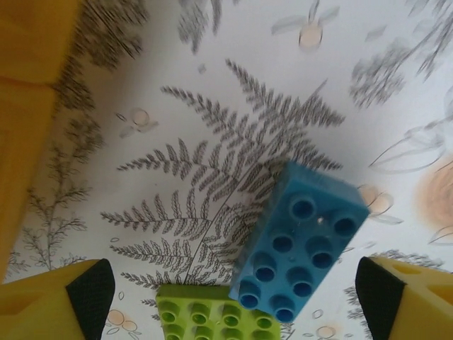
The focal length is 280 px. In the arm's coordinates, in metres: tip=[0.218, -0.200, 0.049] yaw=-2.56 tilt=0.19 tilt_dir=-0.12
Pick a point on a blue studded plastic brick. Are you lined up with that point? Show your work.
Blue studded plastic brick: at (313, 214)
Spot straight below the gripper: (244, 219)
Offset right in the image ≈ 0.027 m
Offset up in the image ≈ 0.017 m
Image right, in the arm's axes = (cos(yaw), sin(yaw)) = (cos(-2.56), sin(-2.56)) = (-0.836, -0.549)
Image up, in the arm's axes = (-sin(yaw), cos(yaw)) = (0.549, -0.836)
Move = offset right × image right + offset up × image up = 0.027 × (-0.836, -0.549) + 0.017 × (0.549, -0.836) = (-0.013, -0.029) m
Goal = tip + move = (0.218, -0.200) + (-0.013, -0.029) = (0.205, -0.229) m
Distance to move = √((-0.013)² + (-0.029)²) = 0.032 m
Lined up (within 0.02 m)? 0.032 ≥ 0.02, so no
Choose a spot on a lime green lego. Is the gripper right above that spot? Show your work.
Lime green lego: at (194, 312)
Spot straight below the gripper: (244, 219)
Offset right in the image ≈ -0.024 m
Offset up in the image ≈ -0.047 m
Image right, in the arm's axes = (cos(yaw), sin(yaw)) = (cos(-2.56), sin(-2.56)) = (-0.836, -0.549)
Image up, in the arm's axes = (-sin(yaw), cos(yaw)) = (0.549, -0.836)
Move = offset right × image right + offset up × image up = -0.024 × (-0.836, -0.549) + (-0.047) × (0.549, -0.836) = (-0.006, 0.052) m
Goal = tip + move = (0.218, -0.200) + (-0.006, 0.052) = (0.212, -0.148) m
Distance to move = √((-0.006)² + 0.052²) = 0.052 m
Lined up (within 0.02 m)? 0.052 ≥ 0.02, so no
